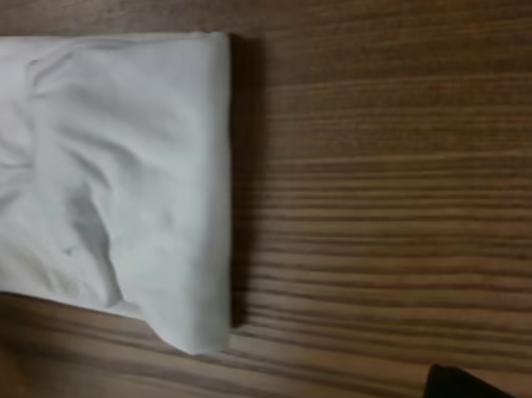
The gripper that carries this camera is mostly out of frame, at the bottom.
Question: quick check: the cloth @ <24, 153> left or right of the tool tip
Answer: left

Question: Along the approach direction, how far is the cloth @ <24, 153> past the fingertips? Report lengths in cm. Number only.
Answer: 21

